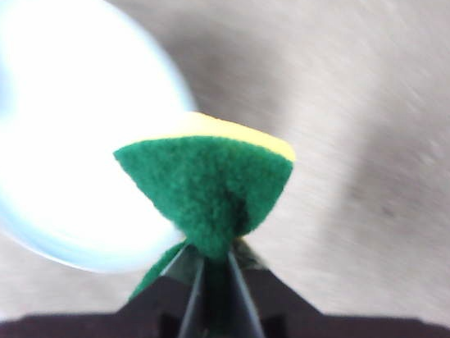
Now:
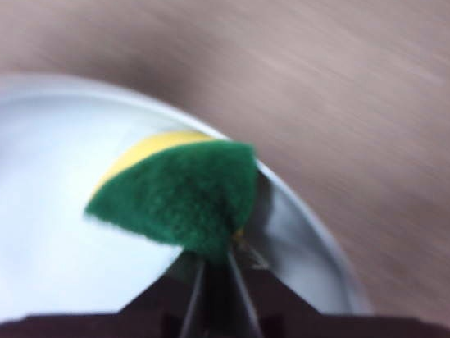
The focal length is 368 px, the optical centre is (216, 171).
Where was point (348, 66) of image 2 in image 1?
[305, 10]
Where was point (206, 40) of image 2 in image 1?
[172, 16]
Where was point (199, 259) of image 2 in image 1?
on the gripper
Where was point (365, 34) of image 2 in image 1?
out of view
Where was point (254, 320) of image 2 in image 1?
on the gripper
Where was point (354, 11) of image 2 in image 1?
out of view
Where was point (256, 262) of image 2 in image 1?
on the gripper
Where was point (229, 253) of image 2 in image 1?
on the gripper
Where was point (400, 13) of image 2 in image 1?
out of view
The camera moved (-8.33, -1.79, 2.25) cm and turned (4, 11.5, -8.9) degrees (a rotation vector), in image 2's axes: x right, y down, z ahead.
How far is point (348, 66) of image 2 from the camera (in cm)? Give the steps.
In image 1: (305, 10)
Lens distortion: small
Corrected for the turn = (305, 10) rotated by (-4, -11.5, 8.9) degrees = (249, 53)
Parallax in x = 249 - 348 = -99 px
Pixels from centre = 249 - 216 = 33 px
Depth = (focal length · move right - pixels from centre · move ahead) / parallax = (368 · (-8.33) - 33 · 2.25) / (-99) = (-3065.44 - 74.25) / (-99) = -3139.69 / (-99) = 31.7 cm
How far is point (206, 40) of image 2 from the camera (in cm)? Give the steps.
In image 1: (172, 16)
Lens distortion: small
Corrected for the turn = (172, 16) rotated by (-4, -11.5, 8.9) degrees = (120, 29)
Parallax in x = 120 - 206 = -86 px
Pixels from centre = 120 - 216 = -96 px
Depth = (focal length · move right - pixels from centre · move ahead) / parallax = (368 · (-8.33) - (-96) · 2.25) / (-86) = (-3065.44 - (-216)) / (-86) = -2849.44 / (-86) = 33.1 cm
